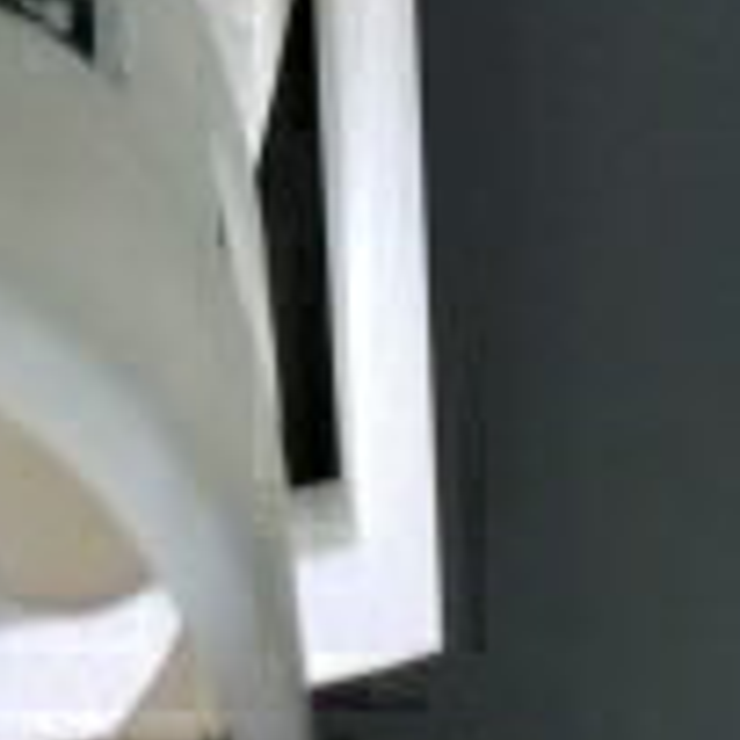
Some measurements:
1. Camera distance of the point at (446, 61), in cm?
about 31.7 cm
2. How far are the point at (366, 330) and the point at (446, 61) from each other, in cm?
about 5.4 cm
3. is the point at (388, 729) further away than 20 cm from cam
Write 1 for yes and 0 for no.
1
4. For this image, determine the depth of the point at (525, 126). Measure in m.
about 0.324 m
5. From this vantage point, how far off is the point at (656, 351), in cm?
about 34.0 cm
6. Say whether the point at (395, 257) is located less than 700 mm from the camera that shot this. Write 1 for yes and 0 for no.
1
